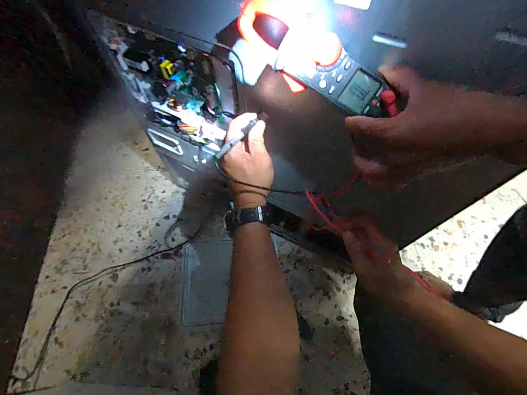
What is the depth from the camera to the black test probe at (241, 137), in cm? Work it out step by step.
Edge pixels: (214, 158), (266, 113)
Physical size across the line of sight ≈ 9.9 cm
Size in pixels = sqrt((266 - 214)^2 + (158 - 113)^2) = 69 px
Focal length ≈ 270 px
Distance = focal length * physical size / size in pixels = 270 * 9.9 / 69 = 38.7 cm
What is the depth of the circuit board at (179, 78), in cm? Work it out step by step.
Edge pixels: (117, 61), (233, 113)
Physical size across the line of sight ≈ 24.8 cm
Size in pixels = sqrt((233 - 117)^2 + (113 - 61)^2) = 127 px
Distance = focal length * physical size / size in pixels = 270 * 24.8 / 127 = 52.7 cm
